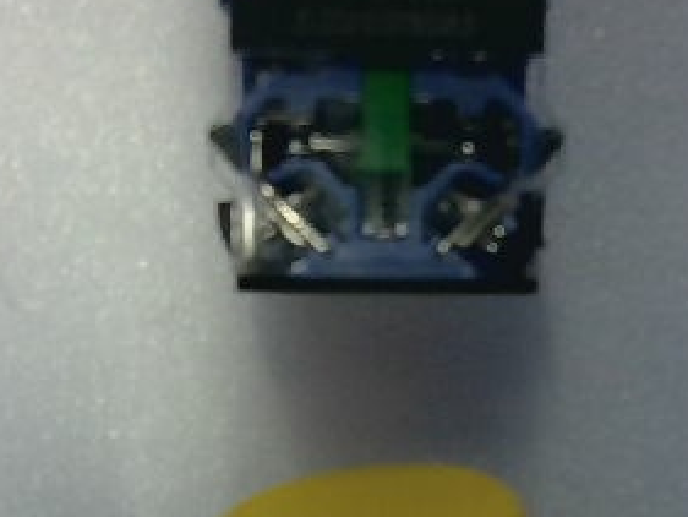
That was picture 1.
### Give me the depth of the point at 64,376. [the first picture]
approximately 151 mm

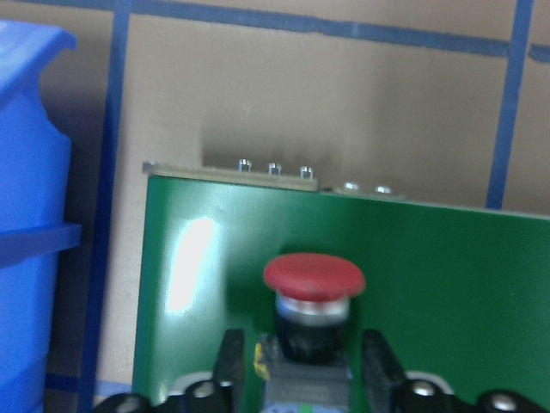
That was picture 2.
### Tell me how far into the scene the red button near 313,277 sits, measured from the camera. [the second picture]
approximately 160 mm

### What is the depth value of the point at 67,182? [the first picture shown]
approximately 150 mm

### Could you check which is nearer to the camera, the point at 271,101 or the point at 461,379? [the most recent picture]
the point at 461,379

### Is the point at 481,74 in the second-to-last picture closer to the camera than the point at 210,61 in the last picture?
yes

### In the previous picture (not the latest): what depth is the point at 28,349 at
approximately 151 mm

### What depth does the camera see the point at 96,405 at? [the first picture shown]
approximately 151 mm

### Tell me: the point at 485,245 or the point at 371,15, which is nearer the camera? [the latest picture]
the point at 485,245

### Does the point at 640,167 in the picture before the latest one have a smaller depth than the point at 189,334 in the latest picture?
yes

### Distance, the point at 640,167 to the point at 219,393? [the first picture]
approximately 63 mm

